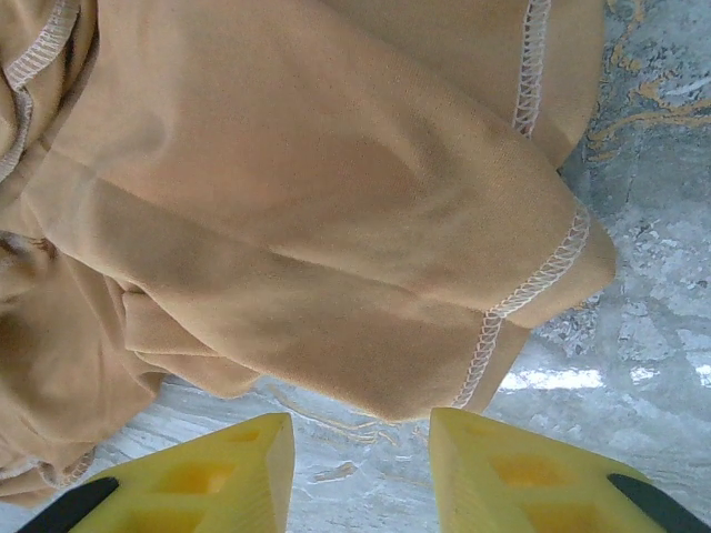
Seen from the camera, the point at (x=574, y=116) lies at a depth of 11.7 centimeters.
The point at (x=408, y=318) has a depth from the camera of 12.7 centimeters.
Seen from the camera, the point at (x=454, y=380) lies at a depth of 12.5 centimeters.
The depth of the point at (x=563, y=103) is 11.7 centimeters.
